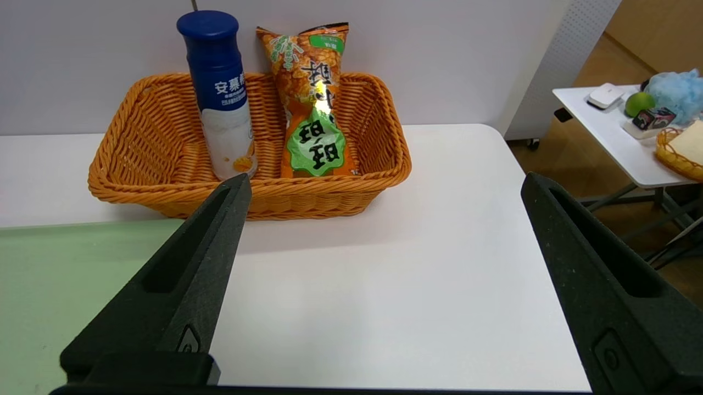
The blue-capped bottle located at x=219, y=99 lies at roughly 33 cm from the camera.
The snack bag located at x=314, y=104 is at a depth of 37 cm.
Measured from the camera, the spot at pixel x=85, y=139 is 47 cm away.
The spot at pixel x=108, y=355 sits 7 cm from the camera.
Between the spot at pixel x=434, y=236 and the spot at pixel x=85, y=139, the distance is 47 cm.
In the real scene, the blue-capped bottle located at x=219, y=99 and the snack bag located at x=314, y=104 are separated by 9 cm, point to point.
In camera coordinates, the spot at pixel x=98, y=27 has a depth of 38 cm.
